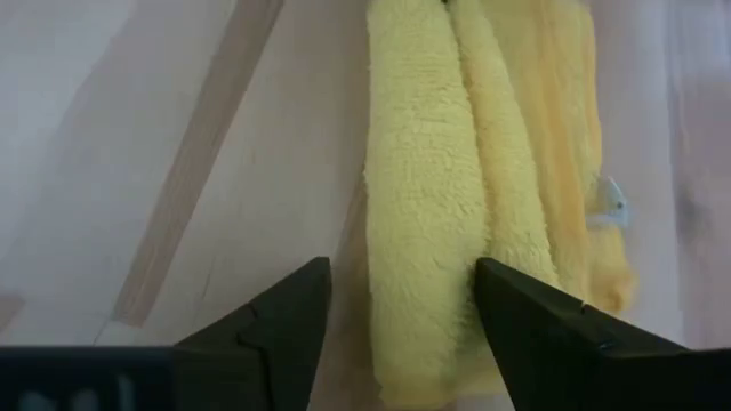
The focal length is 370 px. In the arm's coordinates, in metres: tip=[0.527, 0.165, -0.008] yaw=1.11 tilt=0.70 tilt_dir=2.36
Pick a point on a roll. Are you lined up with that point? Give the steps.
Roll: at (423, 194)
Spot straight below the gripper: (402, 270)
Offset right in the picture ≈ 0.002 m
Offset up in the picture ≈ 0.019 m
Picture right, in the arm's axes = (cos(yaw), sin(yaw)) = (cos(1.11), sin(1.11)) = (0.445, 0.896)
Picture up, in the arm's axes = (-sin(yaw), cos(yaw)) = (-0.896, 0.445)
Move = offset right × picture right + offset up × picture up = 0.002 × (0.445, 0.896) + 0.019 × (-0.896, 0.445) = (-0.016, 0.010) m
New position = tip + move = (0.527, 0.165) + (-0.016, 0.010) = (0.511, 0.175) m
Length of the move = √((-0.016)² + 0.010²) = 0.019 m
Lined up (within 0.02 m)? 0.019 < 0.02, so yes
